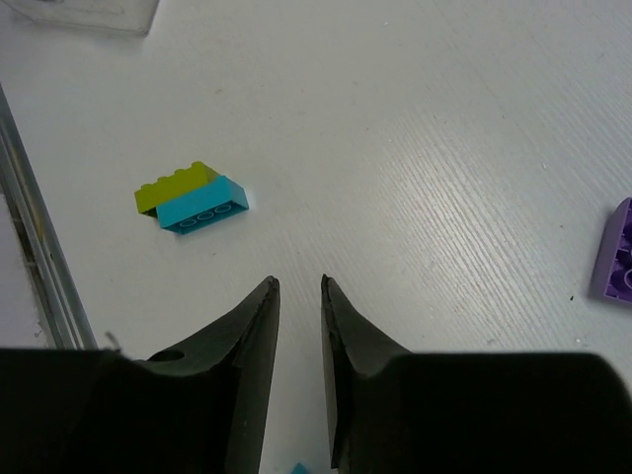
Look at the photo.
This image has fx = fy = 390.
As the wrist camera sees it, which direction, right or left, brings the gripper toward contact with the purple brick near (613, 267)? Right
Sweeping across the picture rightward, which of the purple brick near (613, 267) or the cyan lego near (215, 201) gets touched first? The cyan lego
